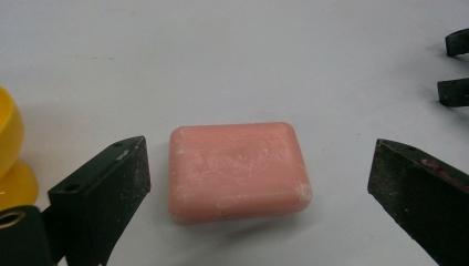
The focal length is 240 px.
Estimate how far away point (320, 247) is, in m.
0.138
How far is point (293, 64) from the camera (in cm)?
22.4
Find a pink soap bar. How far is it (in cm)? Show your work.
Location: (238, 170)
Endpoints: (169, 176), (305, 167)
Apparent size = sqrt((305 - 169)^2 + (176 - 167)^2) = 136 px
Physical size ≈ 7.3 cm
Distance = focal length * physical size / apparent size = 240 * 7.3 / 136 = 12.9 cm
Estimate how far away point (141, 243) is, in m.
0.131
